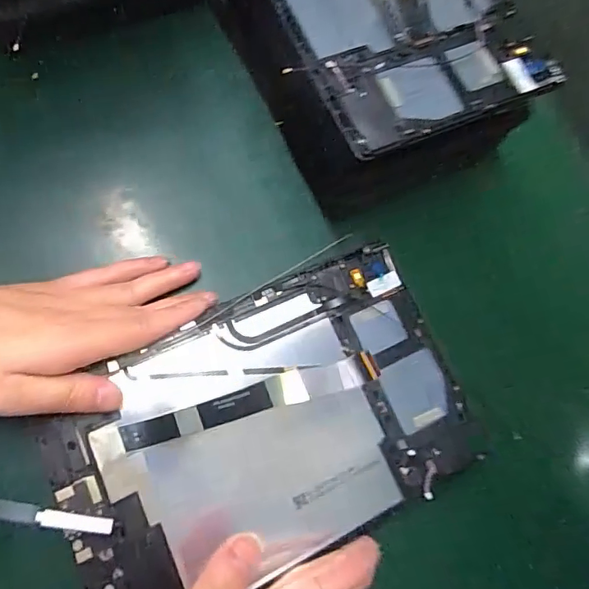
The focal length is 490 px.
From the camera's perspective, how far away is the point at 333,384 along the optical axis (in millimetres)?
309

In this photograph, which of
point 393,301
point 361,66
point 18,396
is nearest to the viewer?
point 18,396

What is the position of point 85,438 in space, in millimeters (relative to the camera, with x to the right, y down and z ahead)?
(-113, 77, 261)

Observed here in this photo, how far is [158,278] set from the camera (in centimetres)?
29.1

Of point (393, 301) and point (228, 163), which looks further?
point (228, 163)

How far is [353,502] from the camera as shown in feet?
0.968

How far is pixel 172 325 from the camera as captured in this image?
0.274 metres

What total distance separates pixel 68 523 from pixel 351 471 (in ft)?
0.508

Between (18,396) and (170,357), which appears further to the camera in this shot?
(170,357)

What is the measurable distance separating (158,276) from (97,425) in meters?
0.090

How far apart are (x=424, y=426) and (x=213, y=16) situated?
1.090 ft

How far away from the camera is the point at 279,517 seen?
11.11 inches

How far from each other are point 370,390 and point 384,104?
171 millimetres

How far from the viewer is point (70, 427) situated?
10.26 inches

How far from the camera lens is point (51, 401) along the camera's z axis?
238mm

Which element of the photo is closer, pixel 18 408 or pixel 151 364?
pixel 18 408

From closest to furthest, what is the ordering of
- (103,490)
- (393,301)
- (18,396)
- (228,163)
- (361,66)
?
(18,396) < (103,490) < (361,66) < (393,301) < (228,163)

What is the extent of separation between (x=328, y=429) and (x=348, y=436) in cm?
1.3

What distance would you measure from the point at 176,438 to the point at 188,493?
0.029 meters

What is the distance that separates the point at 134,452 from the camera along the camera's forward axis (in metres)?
0.268

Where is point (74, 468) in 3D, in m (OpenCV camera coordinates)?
(-0.116, 0.091, 0.256)

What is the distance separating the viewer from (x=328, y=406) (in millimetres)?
305

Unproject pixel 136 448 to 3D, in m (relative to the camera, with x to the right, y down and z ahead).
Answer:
(-0.087, 0.084, 0.269)
